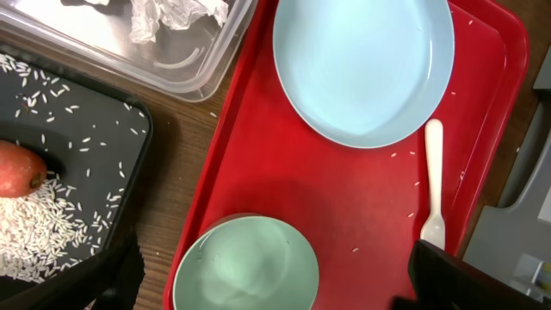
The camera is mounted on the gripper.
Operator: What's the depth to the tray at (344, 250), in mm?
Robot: ~297 millimetres.
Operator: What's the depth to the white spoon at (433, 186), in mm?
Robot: ~306 millimetres.
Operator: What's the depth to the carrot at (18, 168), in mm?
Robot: ~195 millimetres.
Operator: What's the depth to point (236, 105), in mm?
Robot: ~248 millimetres.
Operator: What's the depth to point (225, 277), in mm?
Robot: ~268 millimetres.
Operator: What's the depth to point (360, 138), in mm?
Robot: ~278 millimetres.
